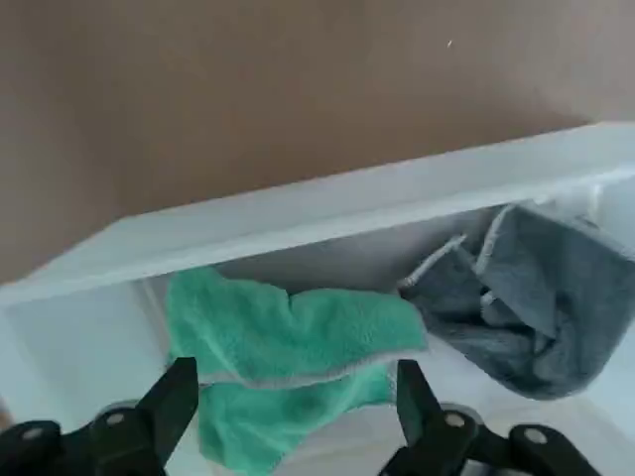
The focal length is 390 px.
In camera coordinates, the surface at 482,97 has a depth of 21.1 cm.
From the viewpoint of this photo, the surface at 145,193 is 21.1 cm away.
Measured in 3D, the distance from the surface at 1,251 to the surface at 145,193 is 8.9 cm.
